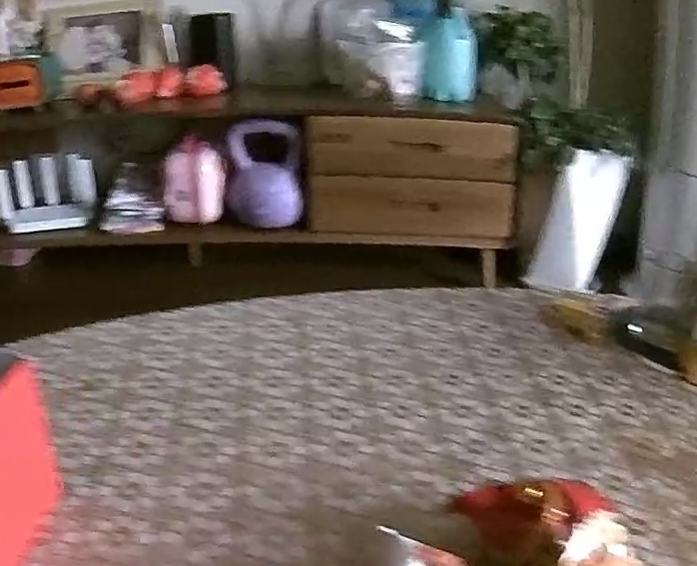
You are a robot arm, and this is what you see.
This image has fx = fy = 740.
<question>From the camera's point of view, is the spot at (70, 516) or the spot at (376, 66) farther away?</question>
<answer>The spot at (376, 66).</answer>
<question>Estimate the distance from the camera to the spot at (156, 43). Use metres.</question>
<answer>1.90 m.</answer>
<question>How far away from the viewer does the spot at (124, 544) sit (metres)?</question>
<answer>0.41 m.</answer>
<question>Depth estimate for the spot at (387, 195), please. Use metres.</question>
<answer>1.78 m.</answer>
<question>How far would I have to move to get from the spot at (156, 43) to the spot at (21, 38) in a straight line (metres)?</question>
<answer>0.36 m.</answer>
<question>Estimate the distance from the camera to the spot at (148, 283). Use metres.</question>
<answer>1.89 m.</answer>
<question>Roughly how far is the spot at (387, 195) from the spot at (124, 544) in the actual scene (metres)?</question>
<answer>1.43 m.</answer>
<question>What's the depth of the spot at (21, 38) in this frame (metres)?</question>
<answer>1.78 m.</answer>
